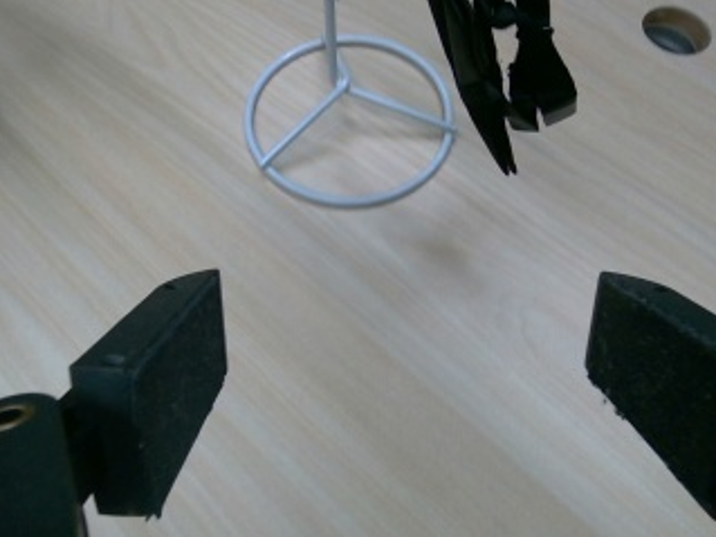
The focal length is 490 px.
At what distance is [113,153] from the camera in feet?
1.023

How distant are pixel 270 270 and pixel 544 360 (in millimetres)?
159

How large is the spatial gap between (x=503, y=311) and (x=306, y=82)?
201 mm

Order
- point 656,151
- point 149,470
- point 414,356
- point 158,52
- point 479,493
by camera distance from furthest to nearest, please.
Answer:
point 158,52
point 656,151
point 414,356
point 479,493
point 149,470

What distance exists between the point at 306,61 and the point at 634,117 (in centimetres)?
22.6

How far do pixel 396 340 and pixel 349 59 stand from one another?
0.664 feet

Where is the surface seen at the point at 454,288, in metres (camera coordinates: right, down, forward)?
(0.055, 0.011, 0.277)

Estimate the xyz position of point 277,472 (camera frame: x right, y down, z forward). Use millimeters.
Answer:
(-40, 100, 240)

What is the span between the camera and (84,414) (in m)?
0.066

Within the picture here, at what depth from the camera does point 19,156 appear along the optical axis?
0.311 m

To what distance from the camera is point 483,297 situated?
0.274m

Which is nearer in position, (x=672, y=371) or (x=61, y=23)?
(x=672, y=371)

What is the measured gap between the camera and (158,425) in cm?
7.1

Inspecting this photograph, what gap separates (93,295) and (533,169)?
0.896 feet

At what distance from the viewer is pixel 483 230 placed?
291 millimetres

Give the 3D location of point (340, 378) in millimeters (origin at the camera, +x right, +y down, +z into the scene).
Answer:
(-9, 58, 257)

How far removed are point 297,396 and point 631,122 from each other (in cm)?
27.8

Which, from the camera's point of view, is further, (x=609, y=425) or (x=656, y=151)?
(x=656, y=151)

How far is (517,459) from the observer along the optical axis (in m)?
0.242

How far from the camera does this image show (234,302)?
0.274 metres

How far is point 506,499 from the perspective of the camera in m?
0.235

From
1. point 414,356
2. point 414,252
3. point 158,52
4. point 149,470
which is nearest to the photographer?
point 149,470
